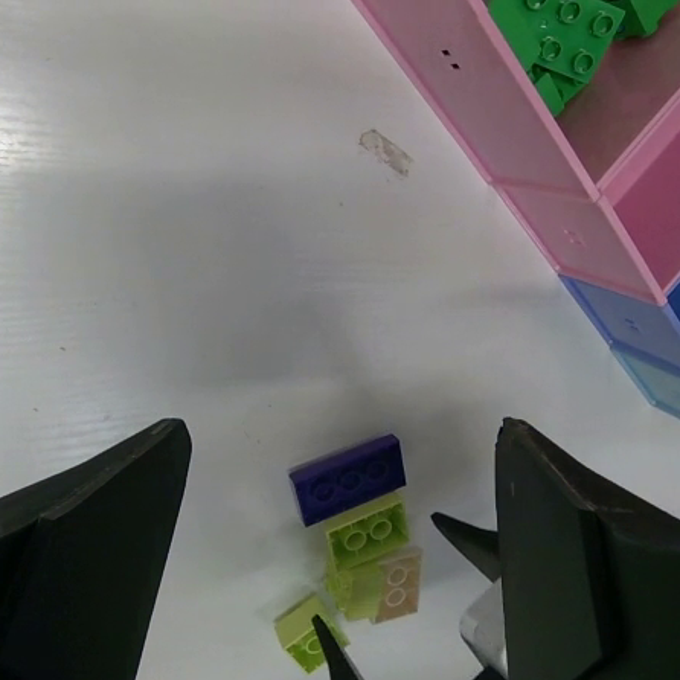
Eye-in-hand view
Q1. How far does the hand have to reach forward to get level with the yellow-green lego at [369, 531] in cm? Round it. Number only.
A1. 6

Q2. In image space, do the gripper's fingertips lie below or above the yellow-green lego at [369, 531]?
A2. above

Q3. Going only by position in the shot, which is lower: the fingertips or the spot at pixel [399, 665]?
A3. the spot at pixel [399, 665]

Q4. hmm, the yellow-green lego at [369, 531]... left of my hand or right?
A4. right

